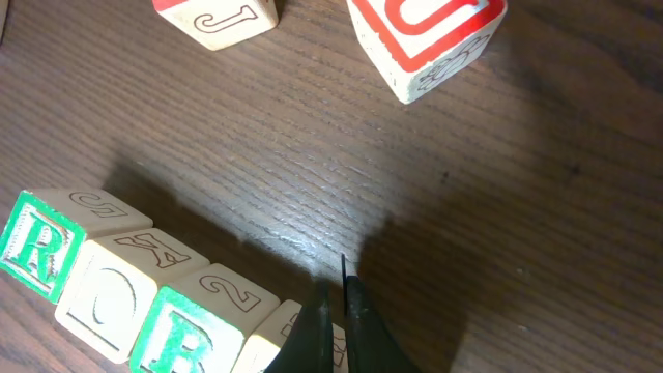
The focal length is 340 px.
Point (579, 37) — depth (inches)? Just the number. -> 4.0
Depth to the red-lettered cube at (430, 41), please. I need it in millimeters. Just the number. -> 83
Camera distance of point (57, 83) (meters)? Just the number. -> 0.144
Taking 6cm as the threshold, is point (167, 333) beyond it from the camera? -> yes
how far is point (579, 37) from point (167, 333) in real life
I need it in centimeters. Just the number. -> 15.3
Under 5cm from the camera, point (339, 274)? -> no
